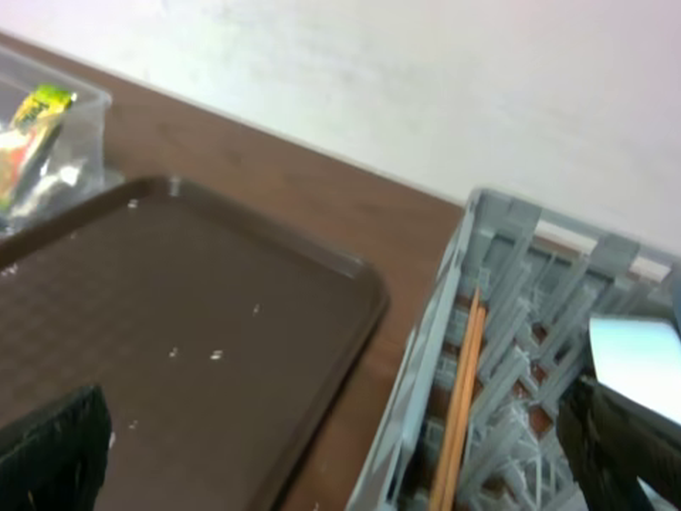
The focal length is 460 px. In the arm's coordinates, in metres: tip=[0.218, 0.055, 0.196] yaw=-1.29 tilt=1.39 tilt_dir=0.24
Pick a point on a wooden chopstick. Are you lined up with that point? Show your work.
Wooden chopstick: pixel (440, 484)
Going straight down, the gripper lands: below the image
Error right in the image ≈ 0.108 m
Error up in the image ≈ 0.096 m
Image right, in the arm's axes = (cos(yaw), sin(yaw)) = (cos(-1.29), sin(-1.29)) = (0.277, -0.961)
Image up, in the arm's axes = (-sin(yaw), cos(yaw)) = (0.961, 0.277)
Move = error right × image right + error up × image up = 0.108 × (0.277, -0.961) + 0.096 × (0.961, 0.277) = (0.122, -0.077) m
New position = tip + move = (0.218, 0.055) + (0.122, -0.077) = (0.340, -0.022) m
Distance to move = √(0.122² + (-0.077)²) = 0.144 m
Lined up (within 0.02 m)? 0.144 ≥ 0.02, so no
